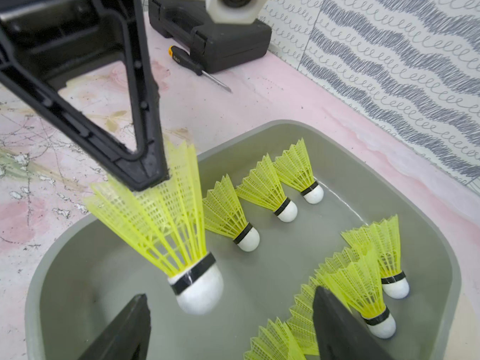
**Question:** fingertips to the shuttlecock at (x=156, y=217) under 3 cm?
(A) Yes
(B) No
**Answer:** B

